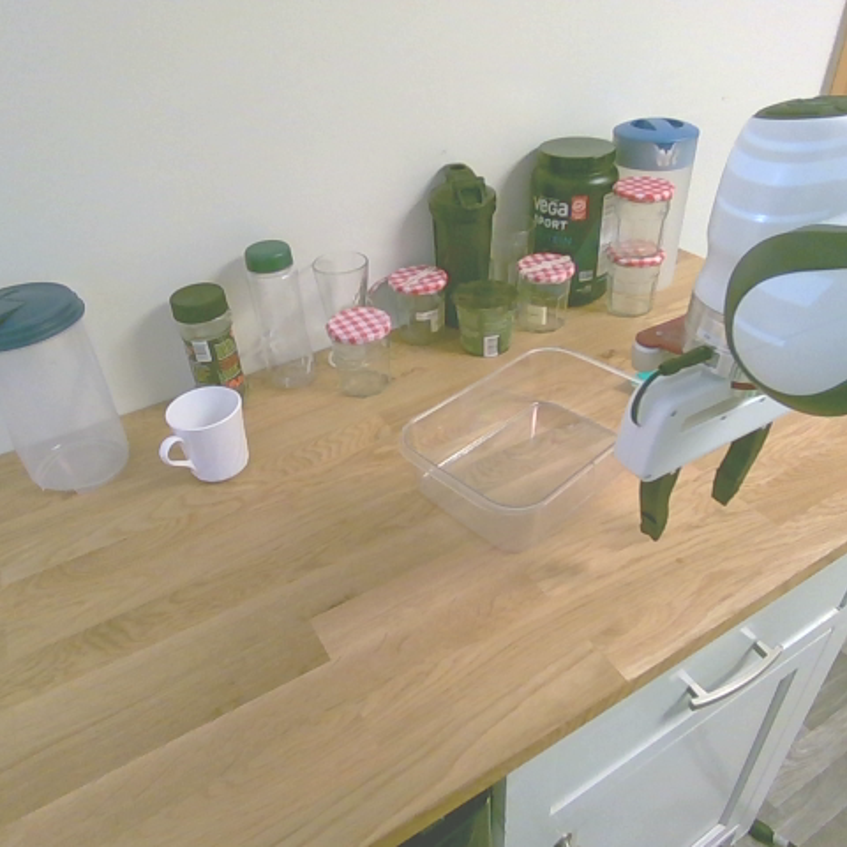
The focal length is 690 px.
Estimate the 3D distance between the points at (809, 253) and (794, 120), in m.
0.115
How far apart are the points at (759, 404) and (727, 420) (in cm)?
3.5
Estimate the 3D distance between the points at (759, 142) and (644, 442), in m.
0.207
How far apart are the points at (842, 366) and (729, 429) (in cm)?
21.4
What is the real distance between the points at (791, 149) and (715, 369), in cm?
15.4
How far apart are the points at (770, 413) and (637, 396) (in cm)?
15.3
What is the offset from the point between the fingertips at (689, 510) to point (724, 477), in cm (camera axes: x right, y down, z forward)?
3.4, -3.0, 0.3
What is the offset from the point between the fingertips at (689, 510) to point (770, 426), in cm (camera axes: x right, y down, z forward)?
5.5, -7.7, -3.7
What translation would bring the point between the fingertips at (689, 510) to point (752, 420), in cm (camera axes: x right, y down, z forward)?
2.2, -8.2, -7.3
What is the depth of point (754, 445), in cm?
59.8
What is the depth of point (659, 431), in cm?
49.8
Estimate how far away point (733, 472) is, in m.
0.622
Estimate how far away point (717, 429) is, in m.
0.537
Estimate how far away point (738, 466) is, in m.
0.615
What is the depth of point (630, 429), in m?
0.515
